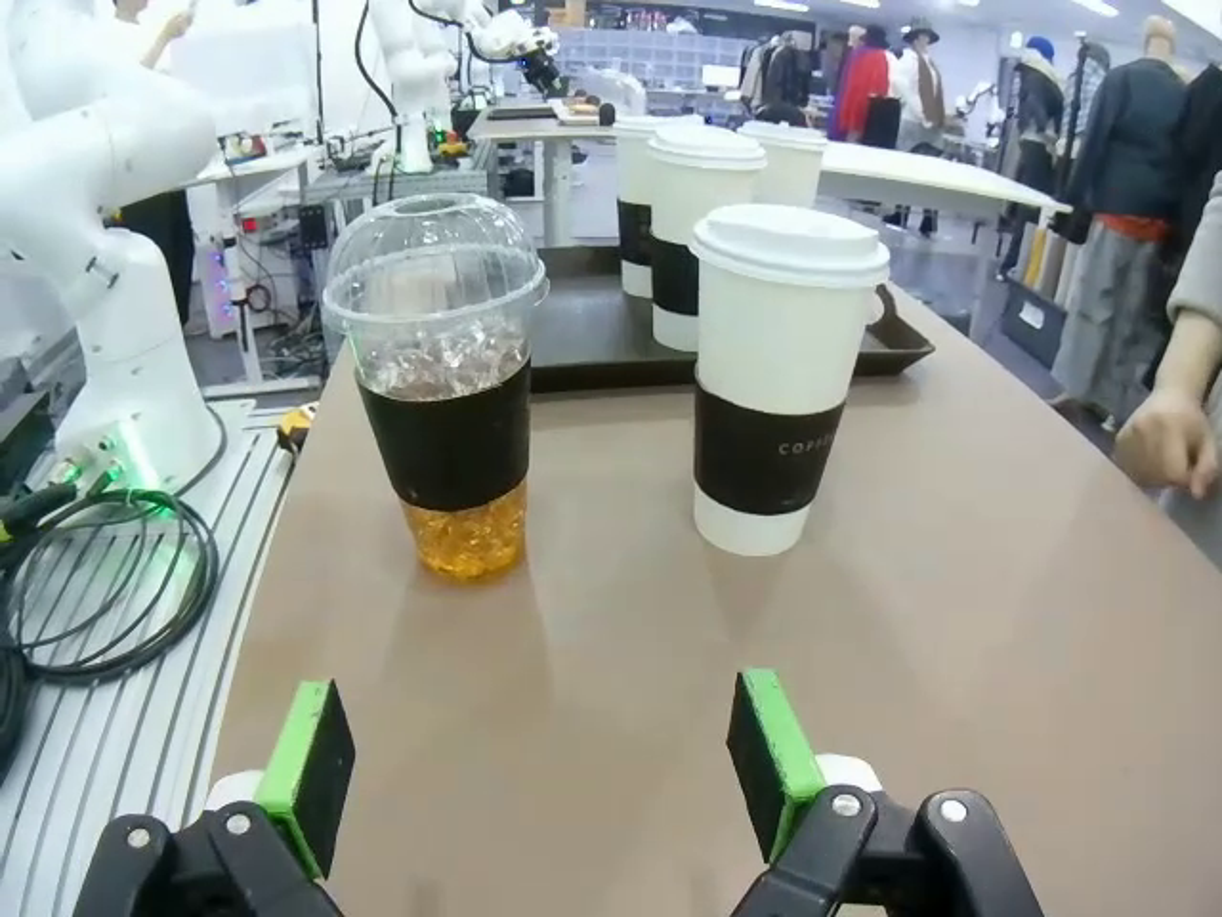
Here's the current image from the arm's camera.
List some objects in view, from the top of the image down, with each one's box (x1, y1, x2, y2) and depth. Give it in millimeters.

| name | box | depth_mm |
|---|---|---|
| clothed mannequin | [107, 0, 195, 325] | 1989 |
| clothed mannequin | [1052, 17, 1186, 424] | 1870 |
| clothed mannequin | [884, 17, 947, 239] | 4165 |
| clothed mannequin | [836, 25, 894, 143] | 4714 |
| clothed mannequin | [1001, 36, 1064, 273] | 3192 |
| white paper coffee cup | [613, 115, 703, 298] | 559 |
| white paper coffee cup | [739, 120, 827, 206] | 585 |
| white paper coffee cup | [649, 124, 766, 352] | 451 |
| white table | [819, 141, 1069, 344] | 1671 |
| white table | [183, 147, 321, 397] | 1889 |
| clear plastic cup | [323, 195, 548, 581] | 245 |
| white paper coffee cup | [691, 204, 890, 556] | 265 |
| dark serving tray | [533, 246, 934, 394] | 584 |

